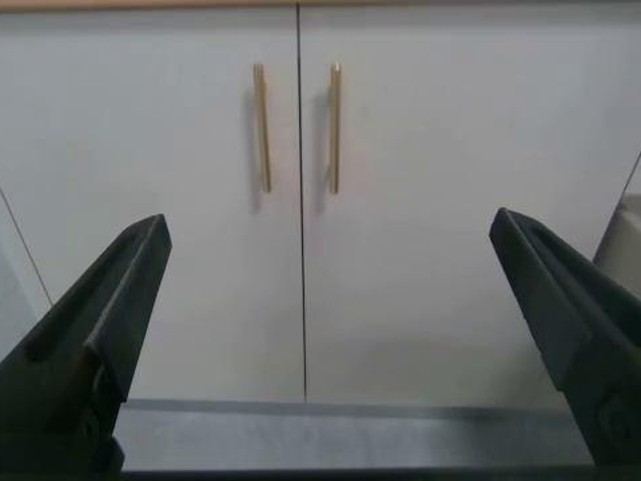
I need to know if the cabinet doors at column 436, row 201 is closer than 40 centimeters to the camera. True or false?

False

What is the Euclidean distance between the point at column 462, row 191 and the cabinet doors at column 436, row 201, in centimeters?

I get 3.2 centimeters.

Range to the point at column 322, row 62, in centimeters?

About 43.9 centimeters from the camera.

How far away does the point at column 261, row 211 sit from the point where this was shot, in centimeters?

It's roughly 54.1 centimeters from the lens.

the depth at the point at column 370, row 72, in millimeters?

446 millimeters.

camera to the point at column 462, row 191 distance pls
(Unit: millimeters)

525 millimeters, roughly.

